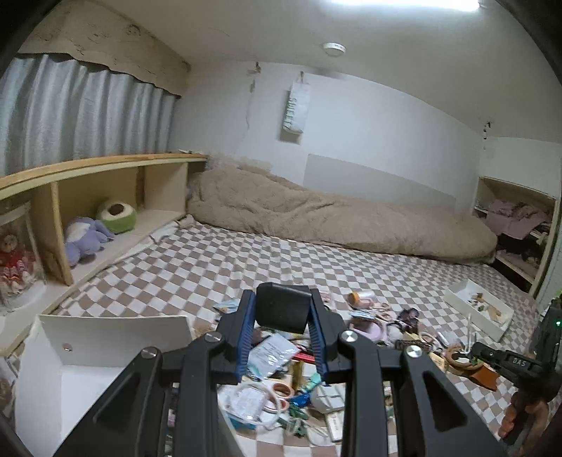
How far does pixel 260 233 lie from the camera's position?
97.8cm

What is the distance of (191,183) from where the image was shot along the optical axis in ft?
3.25

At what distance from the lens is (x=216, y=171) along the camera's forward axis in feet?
3.26

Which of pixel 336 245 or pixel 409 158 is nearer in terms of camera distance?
pixel 336 245

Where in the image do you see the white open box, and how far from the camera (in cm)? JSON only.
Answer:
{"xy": [105, 332], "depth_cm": 21.7}

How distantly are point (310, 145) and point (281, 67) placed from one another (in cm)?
53.9

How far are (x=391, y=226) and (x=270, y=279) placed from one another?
699mm

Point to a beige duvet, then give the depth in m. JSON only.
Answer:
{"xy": [333, 218], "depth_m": 1.020}

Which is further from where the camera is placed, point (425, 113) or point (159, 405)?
point (425, 113)

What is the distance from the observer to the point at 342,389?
29.8cm

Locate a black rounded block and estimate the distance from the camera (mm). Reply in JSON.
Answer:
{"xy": [282, 306], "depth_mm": 108}

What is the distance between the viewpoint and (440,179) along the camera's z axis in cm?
115.0

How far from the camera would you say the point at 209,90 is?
3.420 ft

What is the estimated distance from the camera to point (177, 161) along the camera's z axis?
2.613ft

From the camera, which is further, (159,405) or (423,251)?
(423,251)

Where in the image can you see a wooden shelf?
[87, 197]

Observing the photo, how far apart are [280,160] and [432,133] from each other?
42.00 inches

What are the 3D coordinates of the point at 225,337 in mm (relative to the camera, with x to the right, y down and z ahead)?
(-22, 39, 80)

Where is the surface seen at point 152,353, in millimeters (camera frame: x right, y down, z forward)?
(-48, 43, 64)

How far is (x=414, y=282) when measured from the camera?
0.74 metres

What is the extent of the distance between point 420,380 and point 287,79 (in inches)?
54.60
